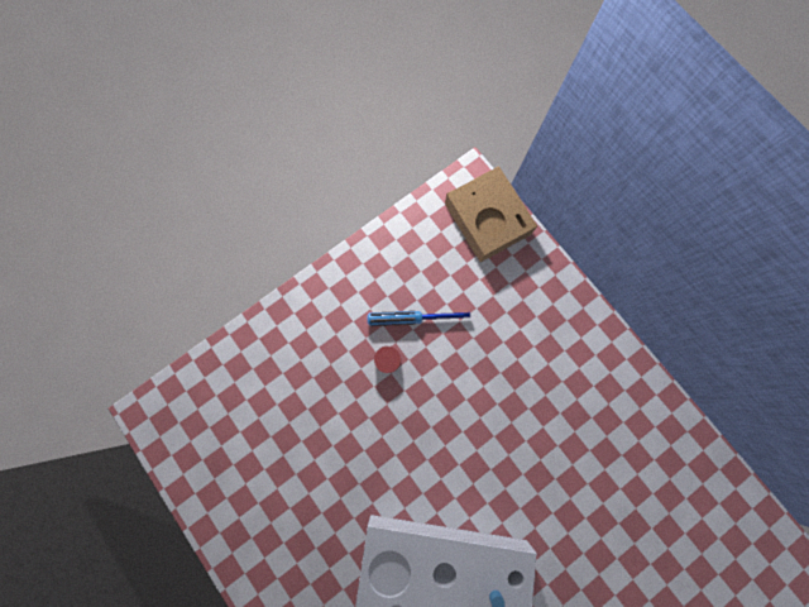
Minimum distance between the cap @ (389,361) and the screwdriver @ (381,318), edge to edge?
roughly 30 millimeters
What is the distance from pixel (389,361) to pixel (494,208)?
roughly 267 millimeters
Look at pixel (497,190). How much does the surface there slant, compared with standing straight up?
roughly 90°
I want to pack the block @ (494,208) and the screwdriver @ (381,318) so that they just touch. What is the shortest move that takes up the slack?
roughly 79 millimeters
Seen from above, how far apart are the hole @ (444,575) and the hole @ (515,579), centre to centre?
roughly 87 millimeters
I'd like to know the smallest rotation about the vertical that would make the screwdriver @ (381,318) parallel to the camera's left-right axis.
roughly 3°
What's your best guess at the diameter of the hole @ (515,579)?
roughly 20 millimeters
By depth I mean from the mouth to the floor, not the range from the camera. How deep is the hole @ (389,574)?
roughly 6 millimeters
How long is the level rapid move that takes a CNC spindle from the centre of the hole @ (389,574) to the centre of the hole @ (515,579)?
roughly 155 millimeters
